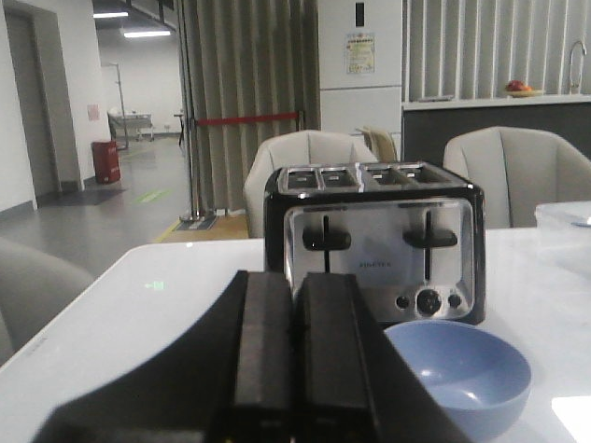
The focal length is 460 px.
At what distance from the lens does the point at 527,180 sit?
1.371 m

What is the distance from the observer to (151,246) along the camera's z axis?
937mm

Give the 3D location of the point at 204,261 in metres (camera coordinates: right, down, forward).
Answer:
(-0.166, 0.073, 0.835)

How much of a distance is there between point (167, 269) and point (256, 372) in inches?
30.19

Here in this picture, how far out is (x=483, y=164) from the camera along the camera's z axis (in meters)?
1.374

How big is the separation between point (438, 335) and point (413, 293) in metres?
0.077

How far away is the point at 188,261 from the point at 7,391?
388mm

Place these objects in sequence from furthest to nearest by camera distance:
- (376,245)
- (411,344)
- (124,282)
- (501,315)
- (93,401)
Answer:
(124,282), (501,315), (376,245), (411,344), (93,401)

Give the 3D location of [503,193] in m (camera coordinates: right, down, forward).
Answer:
(0.627, -0.085, 1.383)

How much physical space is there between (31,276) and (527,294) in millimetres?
728

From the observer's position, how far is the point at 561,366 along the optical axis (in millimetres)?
483

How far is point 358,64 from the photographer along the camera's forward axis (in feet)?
10.305

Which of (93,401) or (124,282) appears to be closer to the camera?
(93,401)

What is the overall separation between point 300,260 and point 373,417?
1.498 ft

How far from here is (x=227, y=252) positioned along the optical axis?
880 millimetres

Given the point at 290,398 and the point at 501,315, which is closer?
the point at 290,398

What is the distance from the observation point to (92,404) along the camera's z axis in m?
0.066

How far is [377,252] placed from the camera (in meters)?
0.526

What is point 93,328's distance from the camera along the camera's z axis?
1.998ft

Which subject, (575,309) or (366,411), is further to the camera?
(575,309)

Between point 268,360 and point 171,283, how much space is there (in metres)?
0.696

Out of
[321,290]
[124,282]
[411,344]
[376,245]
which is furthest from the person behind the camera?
[124,282]

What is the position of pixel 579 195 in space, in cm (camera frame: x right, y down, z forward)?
(80.2, -7.5, 130.2)
